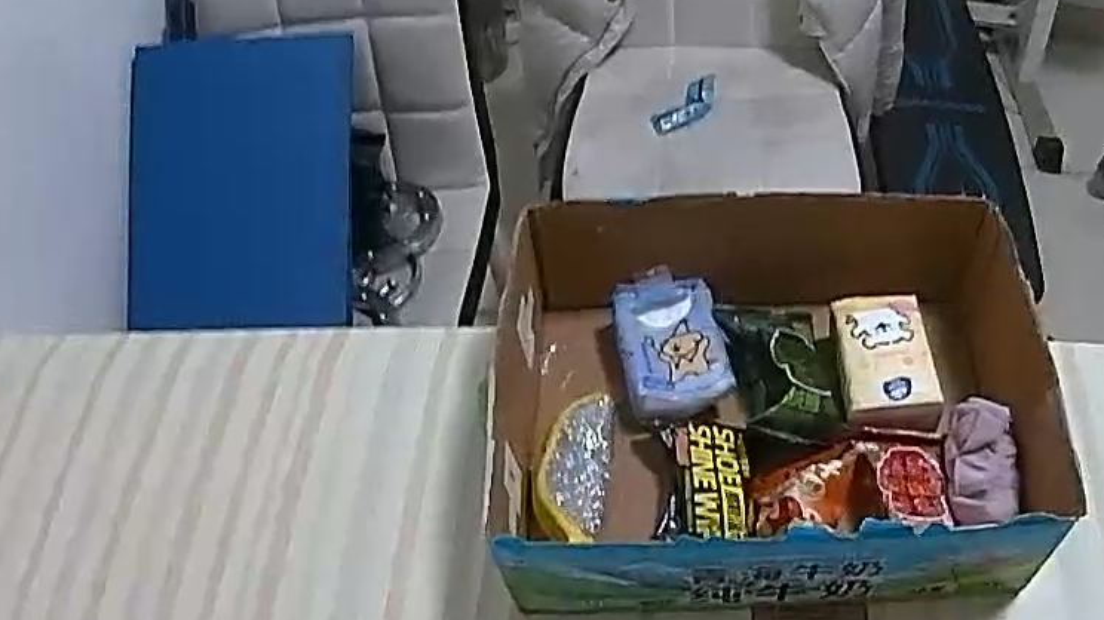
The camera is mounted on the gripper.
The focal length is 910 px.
Can the hand, opened 3.3 centimetres, get around the blue tissue pack @ (668, 352)? (Y/N)
Answer: N
Which one is closer up, the peach tissue pack @ (888, 361) or the cardboard box?
Answer: the cardboard box
Estimate the camera's range to the purple cloth. Report lengths in centimetres. A rough figure will do.
Answer: around 55 centimetres
Taking depth into account, what's the distance between the table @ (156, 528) and the green pouch @ (785, 367) in centimetres? A rough figure will do.
Answer: around 47 centimetres
How much distance separates the camera from the blue mat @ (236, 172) in centimetres? A rough figure will do.
Answer: around 98 centimetres
